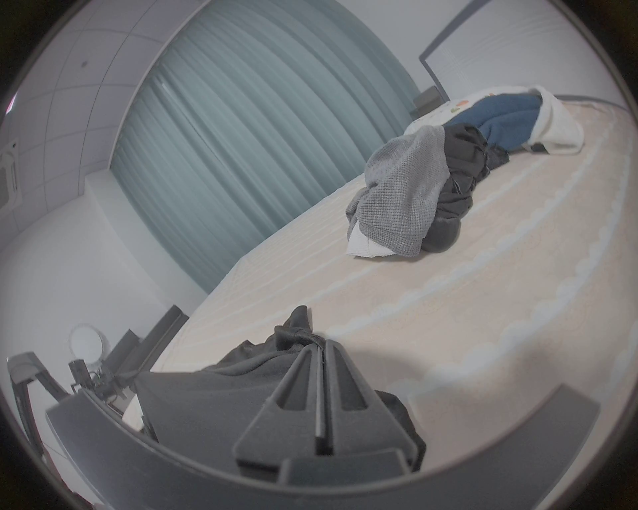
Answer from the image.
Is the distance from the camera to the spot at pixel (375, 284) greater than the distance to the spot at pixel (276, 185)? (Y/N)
N

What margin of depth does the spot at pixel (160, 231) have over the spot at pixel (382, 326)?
61 in

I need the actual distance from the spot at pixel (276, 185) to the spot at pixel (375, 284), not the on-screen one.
56 in

